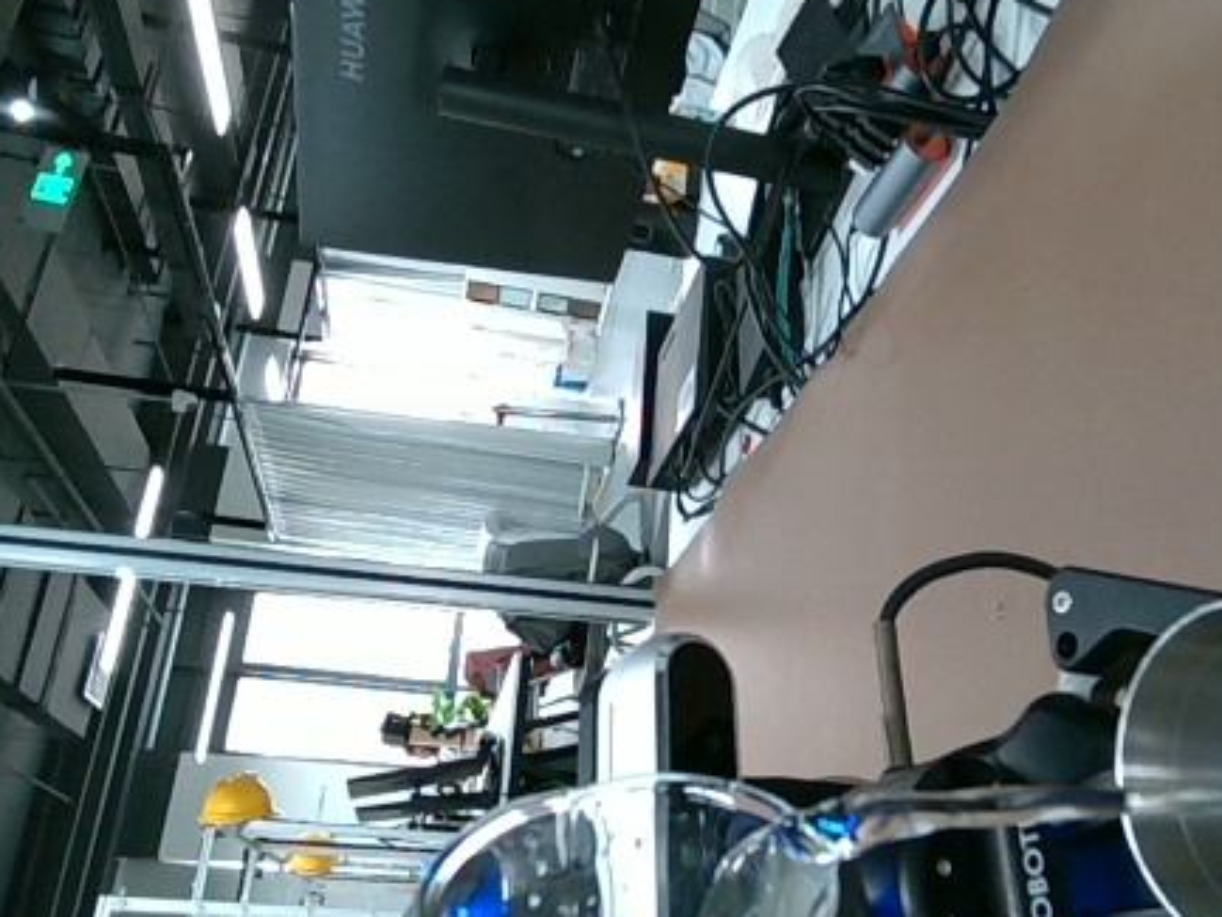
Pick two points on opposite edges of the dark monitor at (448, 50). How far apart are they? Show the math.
True span ≈ 31.6 cm
Endpoints: (294, 50), (684, 50)
Span in the image = 684 - 294 = 390 px
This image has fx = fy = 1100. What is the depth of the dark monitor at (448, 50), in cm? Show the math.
Distance from the camera = focal length * true span / span in the image = 1100 * 31.6 / 390 = 89.1 cm
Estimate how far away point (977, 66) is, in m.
0.67
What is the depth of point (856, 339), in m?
0.79
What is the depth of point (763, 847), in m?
0.14
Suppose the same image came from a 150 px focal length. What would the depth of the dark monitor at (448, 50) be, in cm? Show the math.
Distance from the camera = focal length * true span / span in the image = 150 * 31.6 / 390 = 12.2 cm
